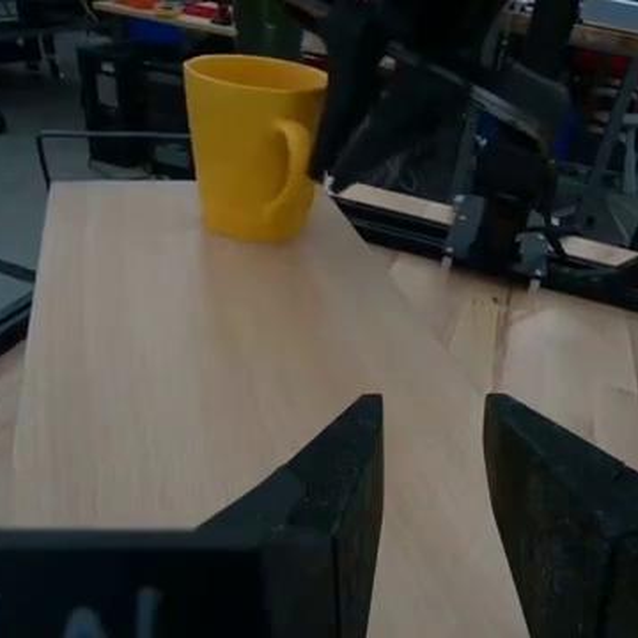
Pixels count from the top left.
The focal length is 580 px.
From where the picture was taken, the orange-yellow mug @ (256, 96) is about thirty centimetres away.
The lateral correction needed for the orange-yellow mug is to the left.
